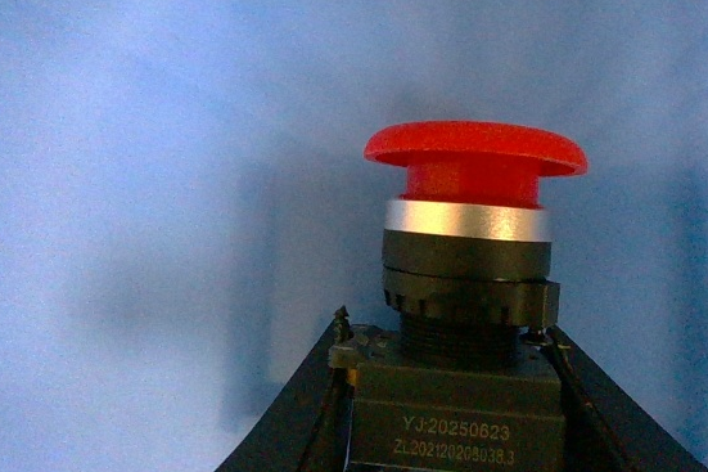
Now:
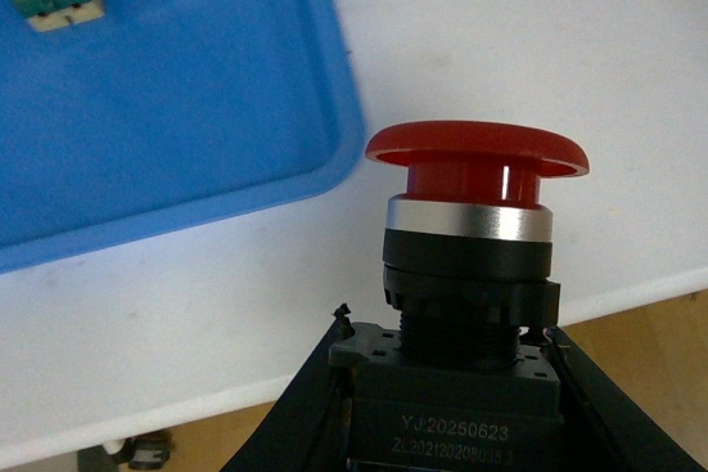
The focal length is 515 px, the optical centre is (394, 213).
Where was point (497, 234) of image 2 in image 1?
moved
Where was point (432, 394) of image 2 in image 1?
moved
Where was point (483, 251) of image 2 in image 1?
moved
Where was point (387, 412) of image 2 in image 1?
moved
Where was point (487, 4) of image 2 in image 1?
out of view
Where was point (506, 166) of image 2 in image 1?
moved
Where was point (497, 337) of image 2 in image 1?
on the gripper
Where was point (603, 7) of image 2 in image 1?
out of view
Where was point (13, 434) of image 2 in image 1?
out of view
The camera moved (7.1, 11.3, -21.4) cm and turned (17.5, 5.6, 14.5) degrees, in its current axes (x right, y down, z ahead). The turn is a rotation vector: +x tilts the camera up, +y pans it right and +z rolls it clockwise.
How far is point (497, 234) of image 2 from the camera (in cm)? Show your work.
In image 1: it moved, so can't triangulate
Depth ≈ 7.8 cm
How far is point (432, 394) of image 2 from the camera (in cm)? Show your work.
In image 1: it moved, so can't triangulate
Depth ≈ 7.5 cm
